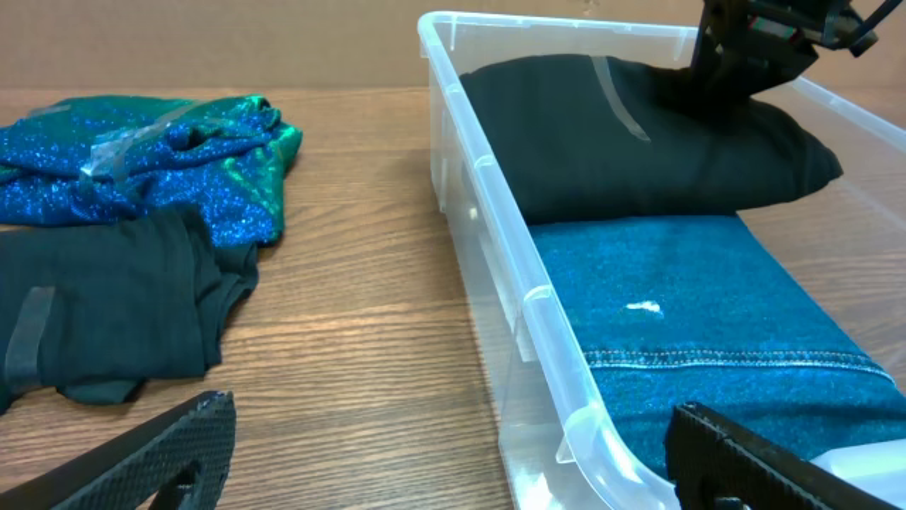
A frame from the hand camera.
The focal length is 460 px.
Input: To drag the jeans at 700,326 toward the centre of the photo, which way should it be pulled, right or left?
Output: left
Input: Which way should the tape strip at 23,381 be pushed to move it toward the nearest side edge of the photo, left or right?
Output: left
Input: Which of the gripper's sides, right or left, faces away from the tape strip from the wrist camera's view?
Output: right
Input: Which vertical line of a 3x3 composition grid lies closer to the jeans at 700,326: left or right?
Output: right
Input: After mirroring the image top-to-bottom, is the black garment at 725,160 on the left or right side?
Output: right
